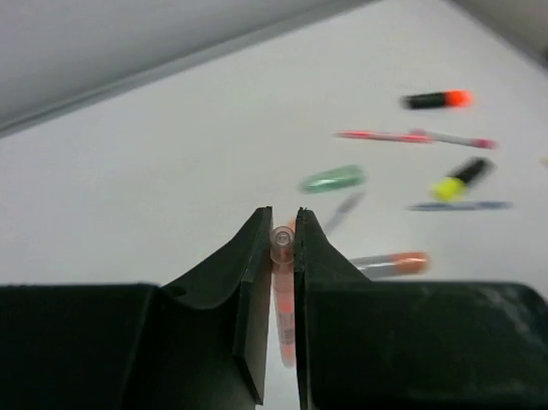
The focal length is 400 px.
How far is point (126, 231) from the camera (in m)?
0.488
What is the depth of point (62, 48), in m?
0.579
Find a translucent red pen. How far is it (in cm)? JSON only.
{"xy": [351, 134], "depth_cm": 60.8}
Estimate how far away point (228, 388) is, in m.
0.066
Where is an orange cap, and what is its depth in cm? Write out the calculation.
Pixel: (455, 97)
Edge pixels: (445, 98), (472, 98)
Size in pixels = 472 − 445 = 27 px
True size ≈ 4.7 cm
Depth = focal length × true size / size in pixels = 400 × 4.7 / 27 = 69.6 cm
